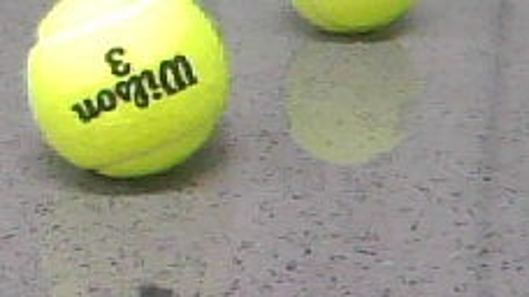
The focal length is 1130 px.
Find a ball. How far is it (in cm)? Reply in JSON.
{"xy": [126, 63], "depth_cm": 36.8}
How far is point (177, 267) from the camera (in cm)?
33.9
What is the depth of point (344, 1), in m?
0.52
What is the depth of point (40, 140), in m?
0.44
